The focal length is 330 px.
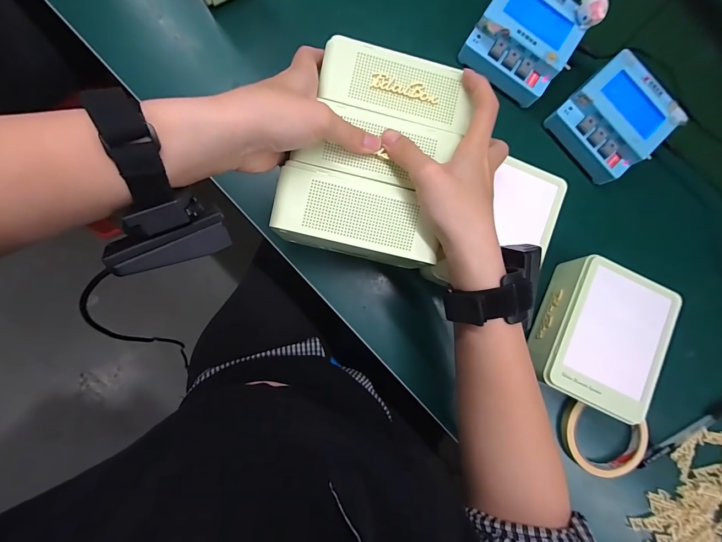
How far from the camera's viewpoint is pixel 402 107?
0.876 ft

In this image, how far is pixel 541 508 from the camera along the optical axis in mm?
223

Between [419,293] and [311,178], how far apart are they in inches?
6.93

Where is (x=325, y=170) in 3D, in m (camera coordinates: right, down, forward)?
(-0.028, -0.079, 0.258)

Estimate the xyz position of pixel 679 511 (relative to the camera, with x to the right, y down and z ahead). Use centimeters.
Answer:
(36.5, 27.5, 37.7)

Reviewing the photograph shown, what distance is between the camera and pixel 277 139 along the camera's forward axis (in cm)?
21.4

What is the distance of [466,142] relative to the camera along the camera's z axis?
0.252m

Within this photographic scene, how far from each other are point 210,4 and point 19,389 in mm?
1298

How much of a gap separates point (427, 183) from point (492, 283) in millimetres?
82

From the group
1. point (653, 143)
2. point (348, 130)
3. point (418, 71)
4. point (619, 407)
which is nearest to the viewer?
point (348, 130)

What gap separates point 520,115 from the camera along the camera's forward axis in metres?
0.392

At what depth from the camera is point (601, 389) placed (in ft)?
1.042

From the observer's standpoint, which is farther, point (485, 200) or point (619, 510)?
point (619, 510)

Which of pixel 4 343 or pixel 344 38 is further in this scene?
pixel 4 343

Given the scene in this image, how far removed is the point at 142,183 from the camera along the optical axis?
190mm

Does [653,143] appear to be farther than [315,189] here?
Yes

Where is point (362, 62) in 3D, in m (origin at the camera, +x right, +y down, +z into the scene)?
(0.001, -0.167, 0.262)

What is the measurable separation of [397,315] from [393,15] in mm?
345

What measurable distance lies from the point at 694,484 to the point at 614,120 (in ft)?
1.394

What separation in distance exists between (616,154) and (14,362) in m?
1.577

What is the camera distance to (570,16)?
348mm

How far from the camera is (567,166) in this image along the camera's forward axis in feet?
1.281

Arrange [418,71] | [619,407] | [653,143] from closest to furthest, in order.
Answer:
1. [418,71]
2. [619,407]
3. [653,143]
